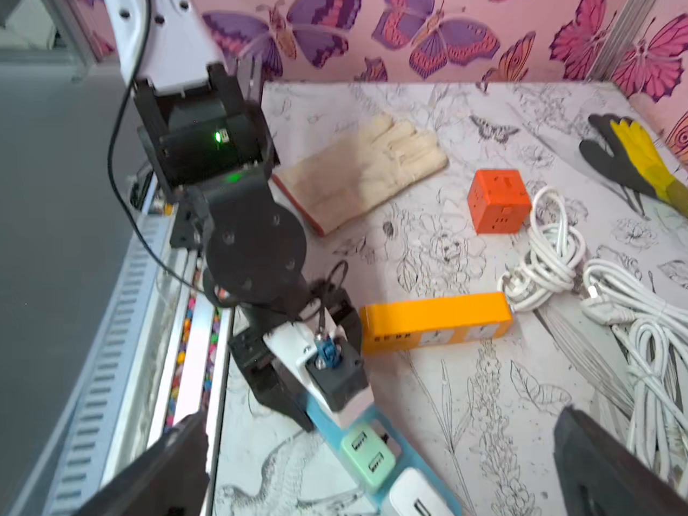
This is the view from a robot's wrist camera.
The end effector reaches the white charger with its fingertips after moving one inch to the right, seven inches down and three inches forward.
